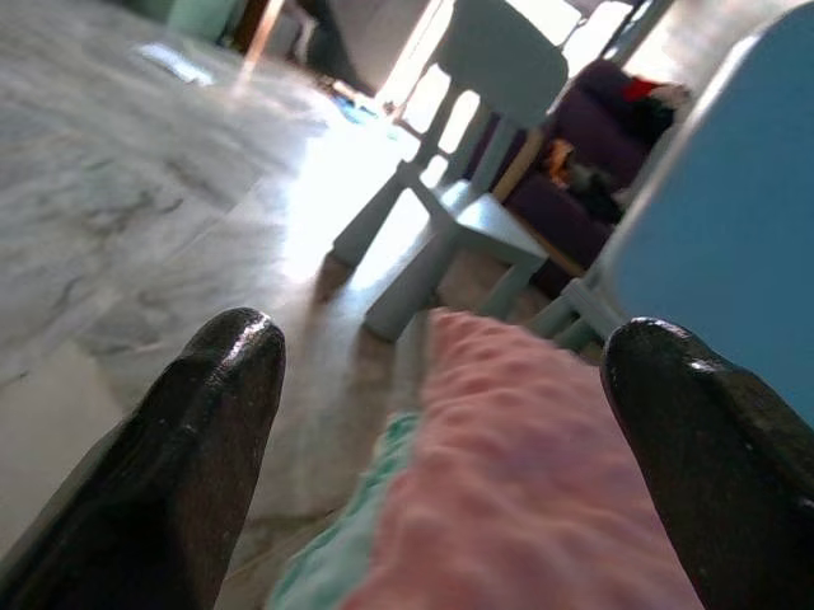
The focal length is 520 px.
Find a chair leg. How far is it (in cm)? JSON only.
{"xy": [354, 240], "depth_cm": 120.0}
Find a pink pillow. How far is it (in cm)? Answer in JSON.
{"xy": [518, 508], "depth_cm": 14.6}
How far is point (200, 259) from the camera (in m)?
0.923
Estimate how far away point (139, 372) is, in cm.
67.9
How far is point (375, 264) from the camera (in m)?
1.310
